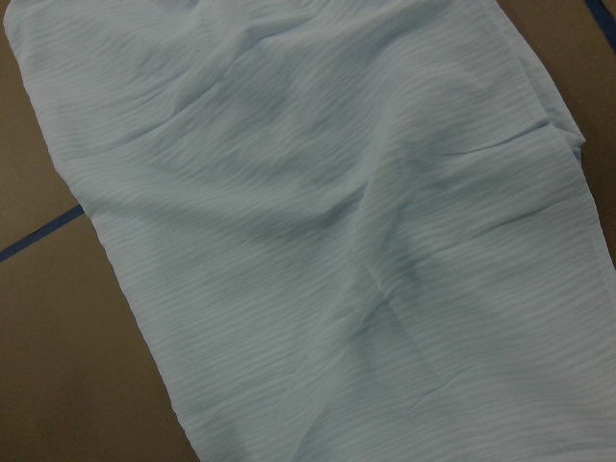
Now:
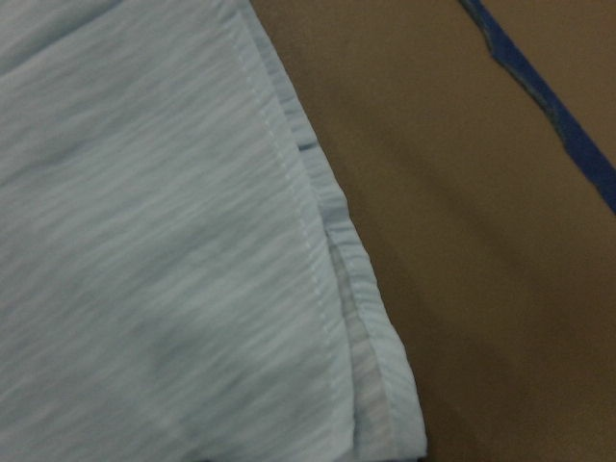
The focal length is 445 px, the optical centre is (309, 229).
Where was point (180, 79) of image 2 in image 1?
[550, 259]
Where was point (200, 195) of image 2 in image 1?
[550, 321]
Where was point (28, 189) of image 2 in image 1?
[464, 299]
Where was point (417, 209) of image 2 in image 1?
out of view
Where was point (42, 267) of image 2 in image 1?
[467, 337]
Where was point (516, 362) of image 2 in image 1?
out of view
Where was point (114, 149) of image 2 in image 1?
[510, 289]
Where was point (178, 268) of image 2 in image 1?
[534, 354]
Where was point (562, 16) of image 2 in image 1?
out of view
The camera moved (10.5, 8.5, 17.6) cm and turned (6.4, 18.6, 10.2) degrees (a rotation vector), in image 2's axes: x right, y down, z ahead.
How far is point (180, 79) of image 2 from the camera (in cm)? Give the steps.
In image 1: (550, 259)
Lens distortion: small
Without the rotation = (550, 259) rotated by (-6.4, -18.6, -10.2) degrees = (393, 277)
Shift in x = 393 - 180 = 213 px
Pixels from centre = 393 - 309 = 84 px
Depth = (focal length * move right - pixels from centre * move ahead) / shift = (445 * 10.5 - 84 * 17.6) / 213 = (4672.5 - 1478.4) / 213 = 3194.1 / 213 = 15.0 cm
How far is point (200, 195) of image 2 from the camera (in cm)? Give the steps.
In image 1: (550, 321)
Lens distortion: small
Without the rotation = (550, 321) rotated by (-6.4, -18.6, -10.2) degrees = (405, 332)
Shift in x = 405 - 200 = 205 px
Pixels from centre = 405 - 309 = 96 px
Depth = (focal length * move right - pixels from centre * move ahead) / shift = (445 * 10.5 - 96 * 17.6) / 205 = (4672.5 - 1689.6) / 205 = 2982.9 / 205 = 14.6 cm
